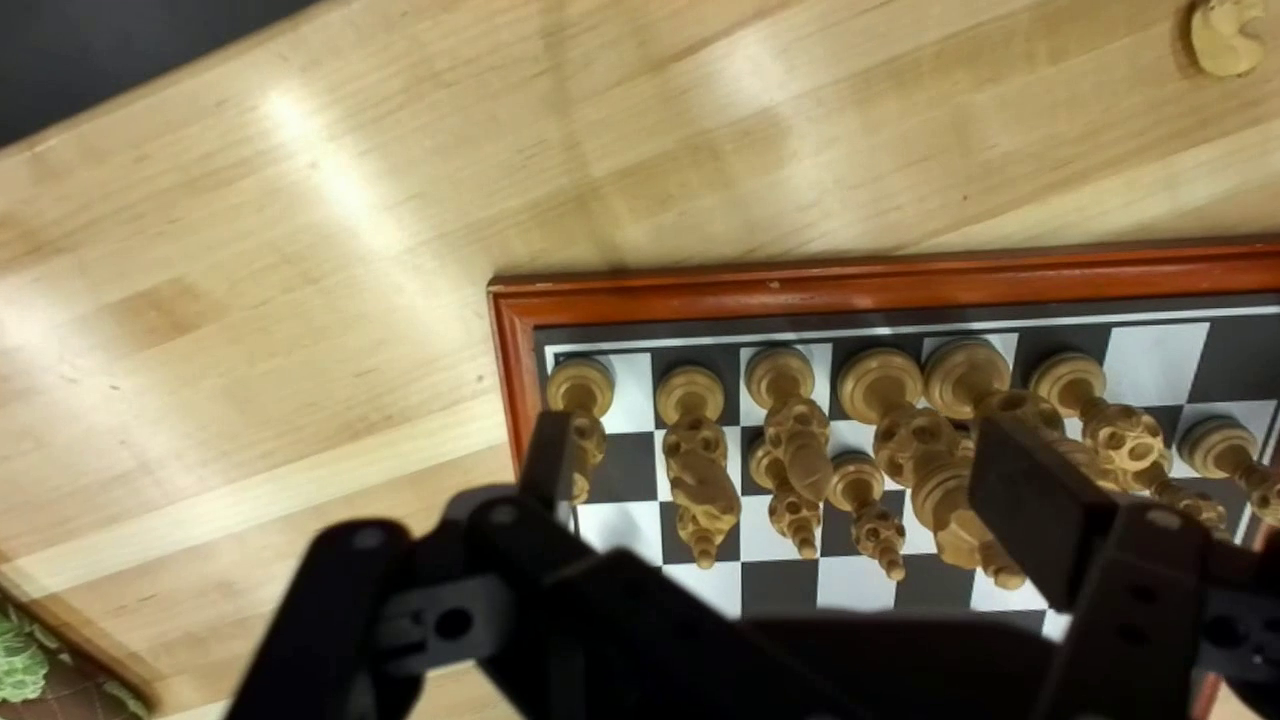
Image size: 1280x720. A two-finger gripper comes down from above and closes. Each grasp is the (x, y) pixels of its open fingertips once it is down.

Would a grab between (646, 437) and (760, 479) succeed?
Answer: Yes

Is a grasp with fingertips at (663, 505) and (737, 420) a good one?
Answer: Yes

